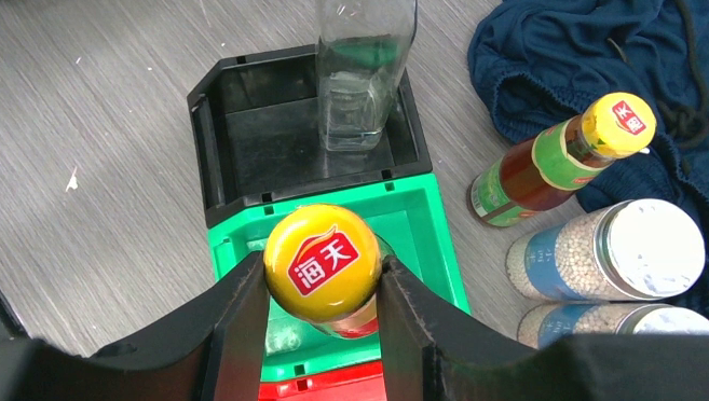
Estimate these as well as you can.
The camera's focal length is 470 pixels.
I'm wondering how far the black bin at (233, 125) is from the green plastic bin at (418, 211). Reply in plain English.
The distance is about 18.5 centimetres.
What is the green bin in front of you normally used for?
Holding or sorting items
Which one's nearer, the surface at (54, 149) or the surface at (605, 244)? Reply in plain English.
Closer: the surface at (605, 244)
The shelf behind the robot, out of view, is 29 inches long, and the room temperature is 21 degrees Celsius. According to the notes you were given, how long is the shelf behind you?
The shelf behind me is 29 inches long.
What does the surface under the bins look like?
Grey with a wood-grain look
What's the depth of the black bin at (233, 125) in this frame? Reply in plain English.
Depth: 42.4 centimetres.
I need to know which is nearer the camera, the surface at (312, 41) or the dark sauce bottle at (323, 263). Reply in plain English.
The nearer one is the dark sauce bottle at (323, 263).
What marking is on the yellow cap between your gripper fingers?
A red label with white characters
